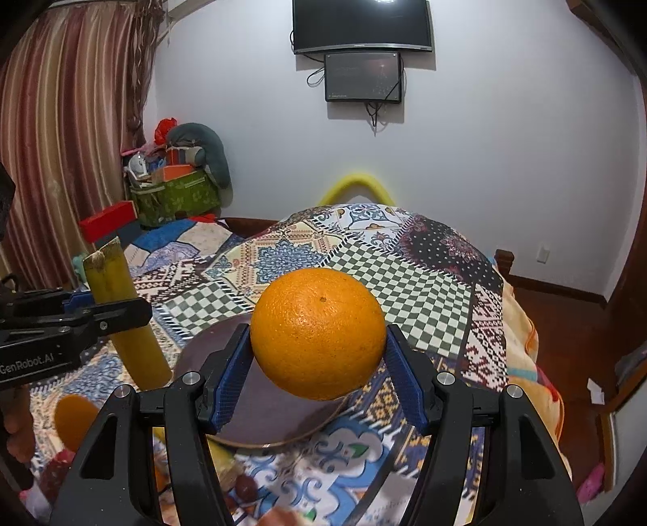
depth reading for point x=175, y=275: 40.7 centimetres
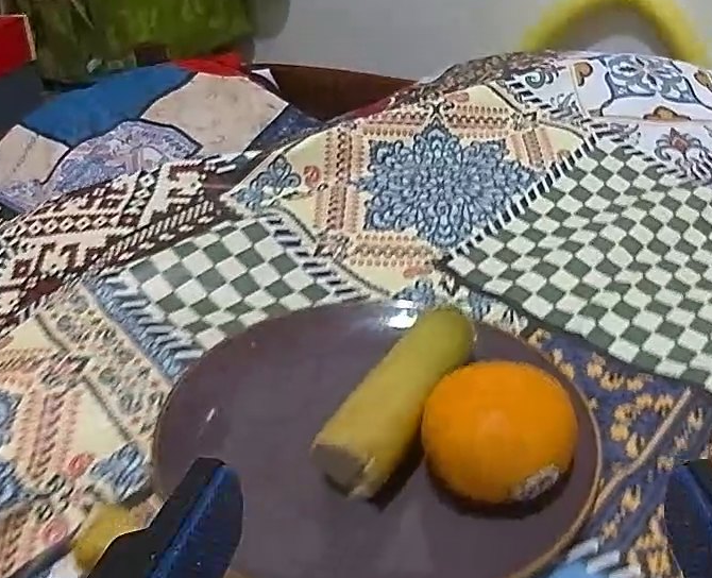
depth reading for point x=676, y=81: 52.3 centimetres
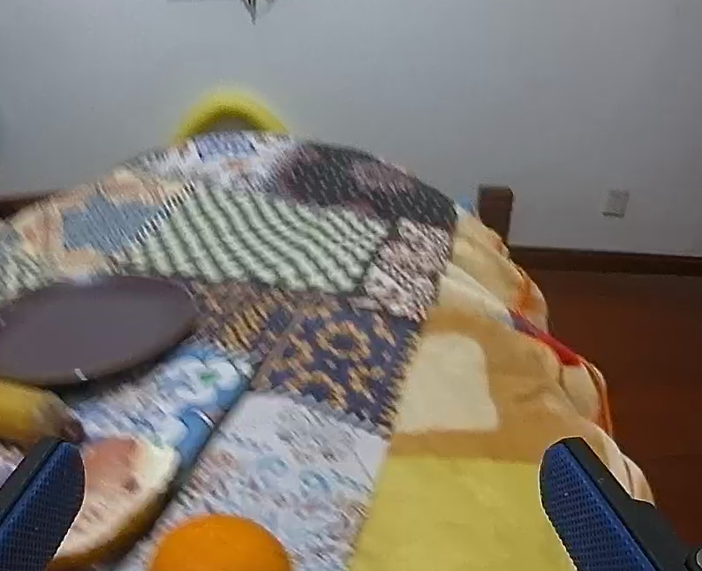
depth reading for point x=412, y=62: 146.6 centimetres
